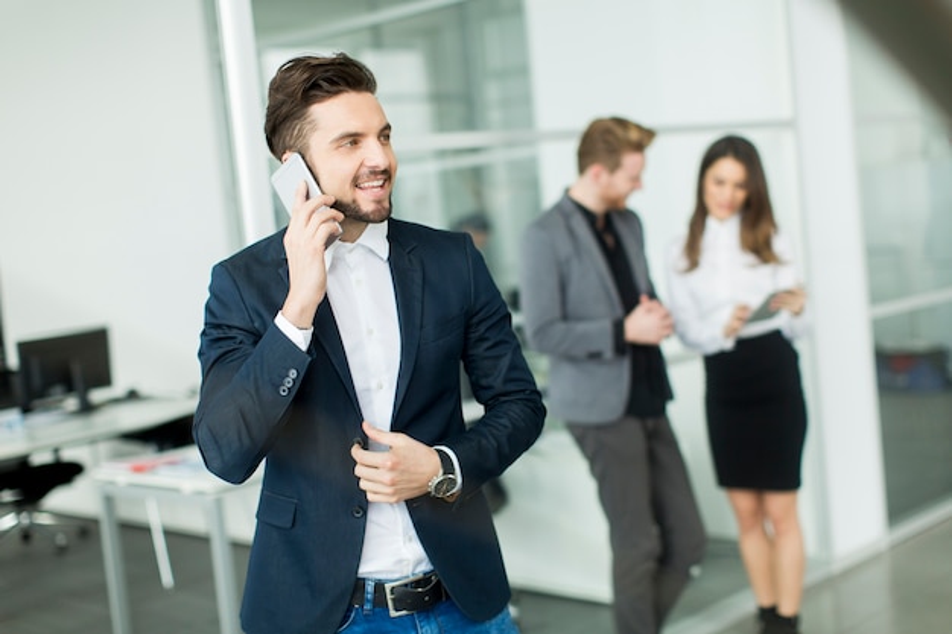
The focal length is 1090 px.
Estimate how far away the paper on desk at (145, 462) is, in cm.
351.0
